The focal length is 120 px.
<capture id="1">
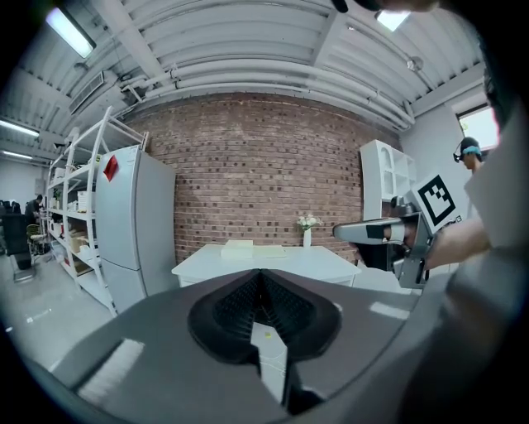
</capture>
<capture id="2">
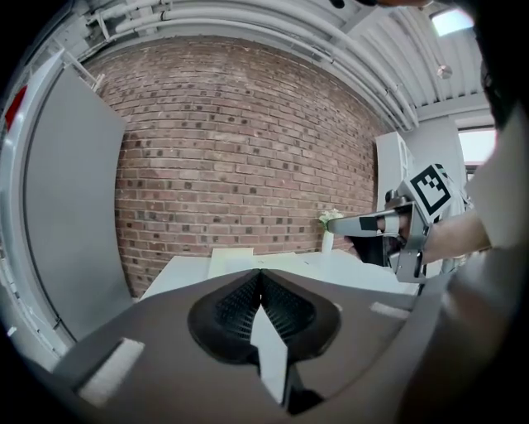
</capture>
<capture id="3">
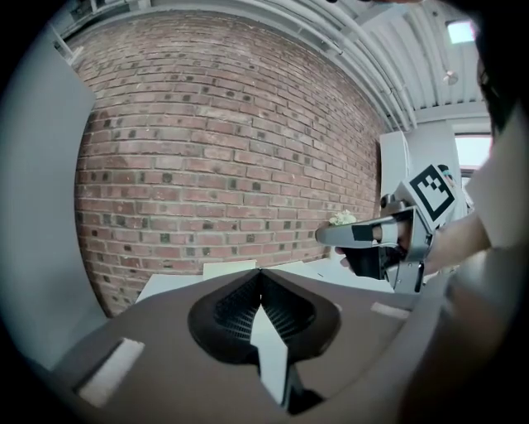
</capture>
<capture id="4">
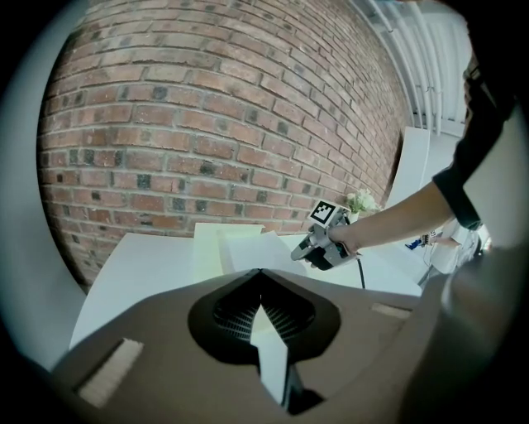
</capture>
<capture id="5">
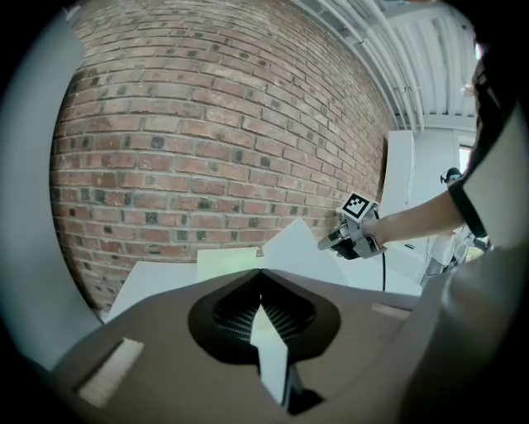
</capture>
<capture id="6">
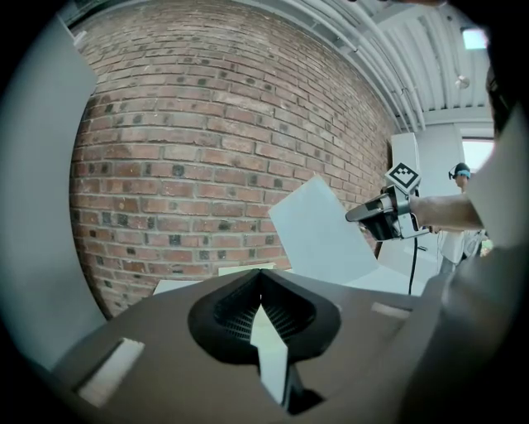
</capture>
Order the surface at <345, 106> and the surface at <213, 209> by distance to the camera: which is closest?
the surface at <213, 209>
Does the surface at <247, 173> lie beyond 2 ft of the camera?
no
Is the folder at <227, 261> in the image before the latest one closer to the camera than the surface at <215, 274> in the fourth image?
no
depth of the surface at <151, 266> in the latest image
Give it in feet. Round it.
1 ft
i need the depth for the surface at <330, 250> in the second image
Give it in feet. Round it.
3 ft
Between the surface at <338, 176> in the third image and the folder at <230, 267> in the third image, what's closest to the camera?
the folder at <230, 267> in the third image
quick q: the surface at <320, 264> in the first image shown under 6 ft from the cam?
yes
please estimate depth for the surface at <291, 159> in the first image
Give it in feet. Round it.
4 ft
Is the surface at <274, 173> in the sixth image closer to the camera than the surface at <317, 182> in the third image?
yes
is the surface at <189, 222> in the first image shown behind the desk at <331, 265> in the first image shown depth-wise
yes
